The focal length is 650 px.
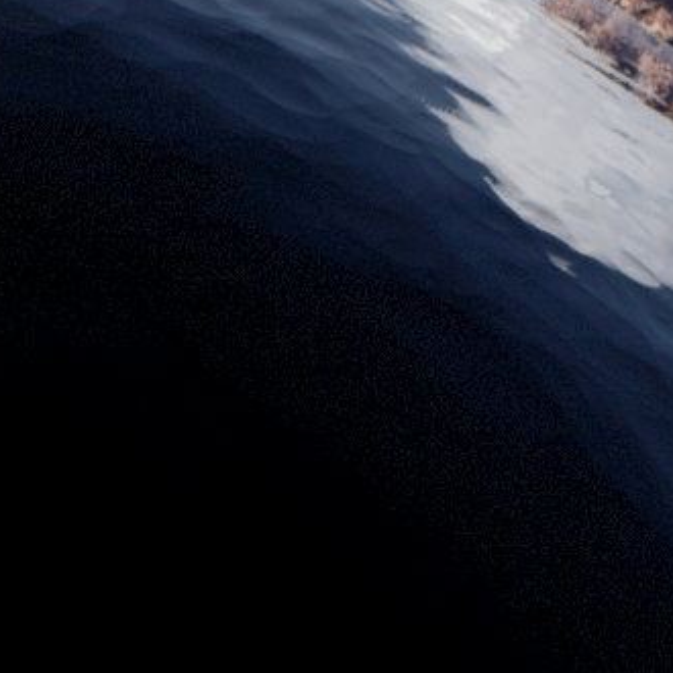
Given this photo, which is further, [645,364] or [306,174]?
[645,364]

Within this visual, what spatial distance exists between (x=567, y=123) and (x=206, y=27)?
24.4m

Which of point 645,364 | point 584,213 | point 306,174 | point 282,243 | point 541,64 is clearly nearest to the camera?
point 282,243

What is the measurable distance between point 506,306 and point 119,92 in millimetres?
11809

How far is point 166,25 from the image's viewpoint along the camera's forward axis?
69.8ft

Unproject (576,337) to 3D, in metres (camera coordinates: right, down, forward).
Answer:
(7.39, 0.02, 19.20)

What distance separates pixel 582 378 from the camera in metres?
17.6

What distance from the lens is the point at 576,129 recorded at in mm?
38216

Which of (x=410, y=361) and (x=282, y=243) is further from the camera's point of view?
(x=282, y=243)

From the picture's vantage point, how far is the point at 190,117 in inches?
703

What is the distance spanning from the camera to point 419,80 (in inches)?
1186

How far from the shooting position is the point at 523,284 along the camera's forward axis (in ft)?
66.0

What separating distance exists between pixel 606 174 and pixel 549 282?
1692 centimetres

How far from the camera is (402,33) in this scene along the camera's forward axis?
34636 millimetres

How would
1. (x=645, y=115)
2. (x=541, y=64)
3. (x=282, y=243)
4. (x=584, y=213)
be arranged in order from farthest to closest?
1. (x=645, y=115)
2. (x=541, y=64)
3. (x=584, y=213)
4. (x=282, y=243)

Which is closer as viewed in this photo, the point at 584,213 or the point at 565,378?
the point at 565,378

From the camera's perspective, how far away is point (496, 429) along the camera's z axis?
47.2 ft

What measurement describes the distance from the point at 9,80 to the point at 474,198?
14539mm

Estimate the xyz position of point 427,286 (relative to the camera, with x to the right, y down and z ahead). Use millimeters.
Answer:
(2552, -1352, 17353)

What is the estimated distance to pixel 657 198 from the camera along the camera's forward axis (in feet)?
118

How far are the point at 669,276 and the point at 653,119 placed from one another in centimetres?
3529

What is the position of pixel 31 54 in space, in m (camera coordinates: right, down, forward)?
(-7.25, -6.86, 16.54)

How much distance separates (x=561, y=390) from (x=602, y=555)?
16.0ft
